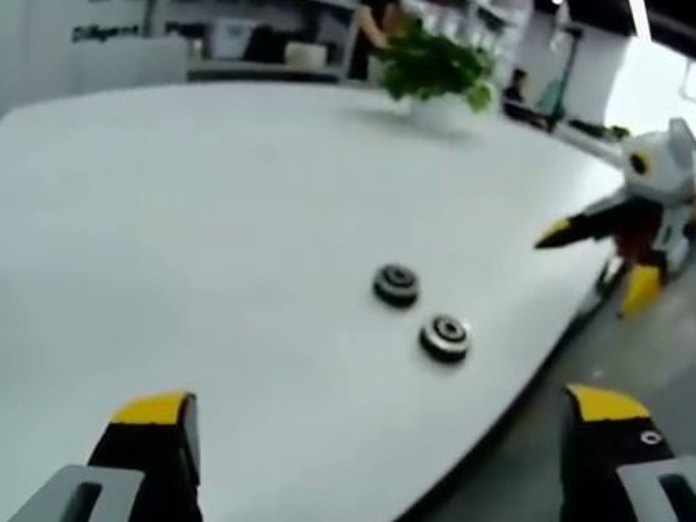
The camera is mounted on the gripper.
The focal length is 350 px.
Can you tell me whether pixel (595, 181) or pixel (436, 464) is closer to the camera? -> Pixel (436, 464).
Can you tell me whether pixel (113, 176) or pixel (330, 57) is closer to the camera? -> Pixel (113, 176).
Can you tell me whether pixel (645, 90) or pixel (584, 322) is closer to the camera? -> Pixel (584, 322).
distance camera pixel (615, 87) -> Around 3.344 metres.
